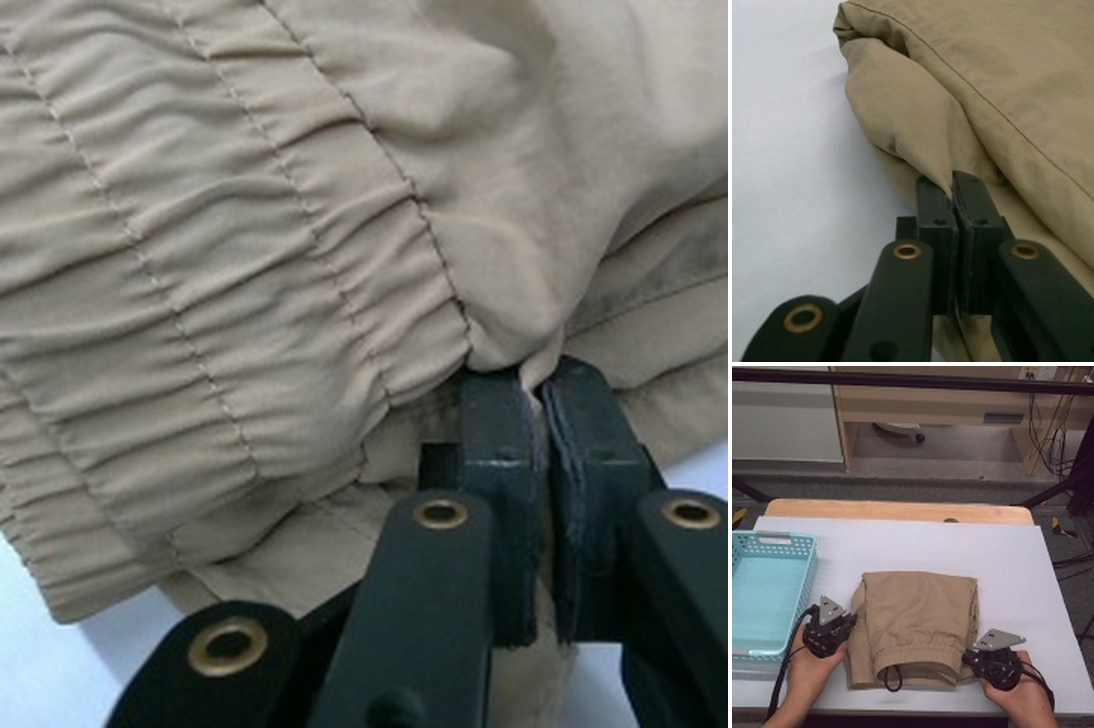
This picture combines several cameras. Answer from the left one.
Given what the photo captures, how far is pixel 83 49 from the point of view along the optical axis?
0.268 ft

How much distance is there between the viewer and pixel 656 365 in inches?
4.12

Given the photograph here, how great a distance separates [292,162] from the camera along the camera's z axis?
0.083 metres

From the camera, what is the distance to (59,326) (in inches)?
3.18

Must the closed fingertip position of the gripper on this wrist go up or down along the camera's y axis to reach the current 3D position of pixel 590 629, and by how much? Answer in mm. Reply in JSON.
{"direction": "down", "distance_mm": 25}

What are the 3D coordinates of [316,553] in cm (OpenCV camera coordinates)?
(-0.6, 2.7, 9.6)

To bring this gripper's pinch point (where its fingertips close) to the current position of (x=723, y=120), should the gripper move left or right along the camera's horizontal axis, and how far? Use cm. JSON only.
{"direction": "right", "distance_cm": 2.4}

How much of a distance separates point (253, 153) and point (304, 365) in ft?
0.087

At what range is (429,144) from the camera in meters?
0.087

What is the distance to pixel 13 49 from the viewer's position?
82 millimetres

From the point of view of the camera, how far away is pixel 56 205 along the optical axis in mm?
80

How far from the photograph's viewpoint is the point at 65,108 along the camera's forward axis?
8.0 centimetres

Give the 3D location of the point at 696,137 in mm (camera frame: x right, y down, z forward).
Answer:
(46, -31, 85)

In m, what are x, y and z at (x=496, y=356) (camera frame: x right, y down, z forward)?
(0.019, -0.001, 0.090)

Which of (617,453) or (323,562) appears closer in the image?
(617,453)

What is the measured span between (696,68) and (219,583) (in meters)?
0.099

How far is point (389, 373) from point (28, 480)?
0.152ft

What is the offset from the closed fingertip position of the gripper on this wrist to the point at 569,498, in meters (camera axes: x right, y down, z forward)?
(-0.002, 0.009, -0.035)

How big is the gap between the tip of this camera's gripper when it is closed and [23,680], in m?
0.097

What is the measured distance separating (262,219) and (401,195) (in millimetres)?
18

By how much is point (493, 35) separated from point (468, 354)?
43mm

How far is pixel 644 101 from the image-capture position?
0.276 ft

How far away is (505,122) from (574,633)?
6.6 cm
